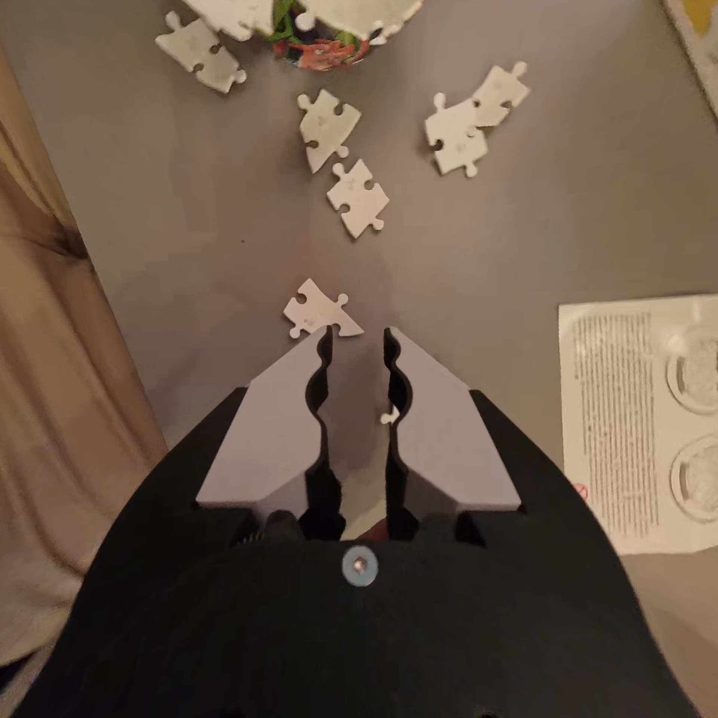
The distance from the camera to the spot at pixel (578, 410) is 18 centimeters.
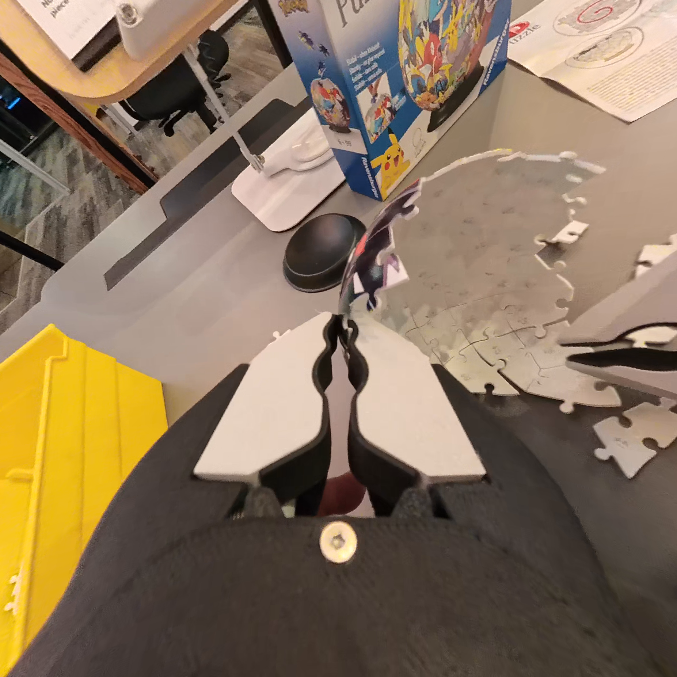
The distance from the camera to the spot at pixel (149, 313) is 36 centimeters.
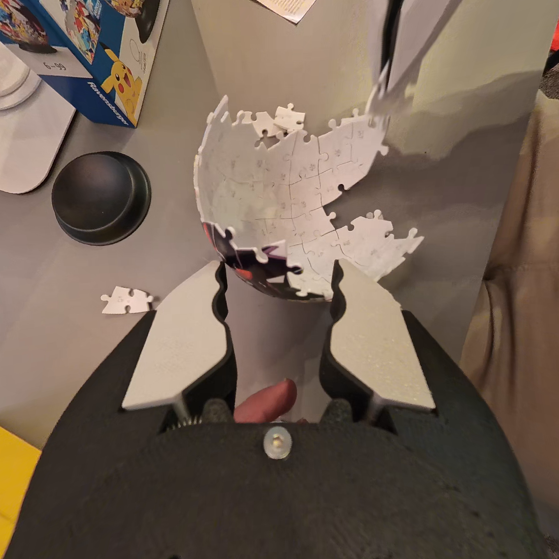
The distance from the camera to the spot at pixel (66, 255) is 21 centimeters.
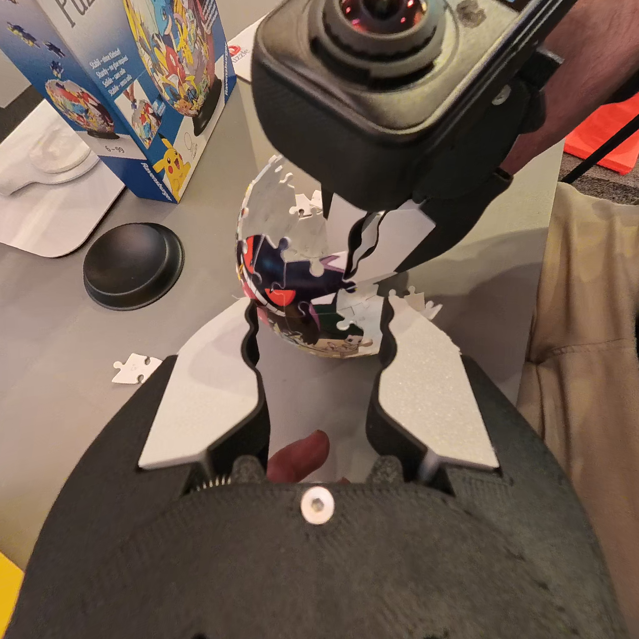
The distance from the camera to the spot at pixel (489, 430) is 7 centimeters.
